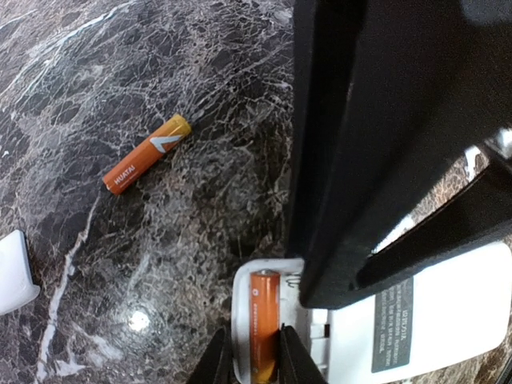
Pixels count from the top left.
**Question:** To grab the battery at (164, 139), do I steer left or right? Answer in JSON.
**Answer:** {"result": "left"}

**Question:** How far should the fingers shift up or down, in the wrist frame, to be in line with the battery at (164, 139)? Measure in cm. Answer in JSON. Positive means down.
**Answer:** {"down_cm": -6.3}

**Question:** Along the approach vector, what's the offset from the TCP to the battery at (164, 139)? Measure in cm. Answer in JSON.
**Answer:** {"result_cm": 4.4}

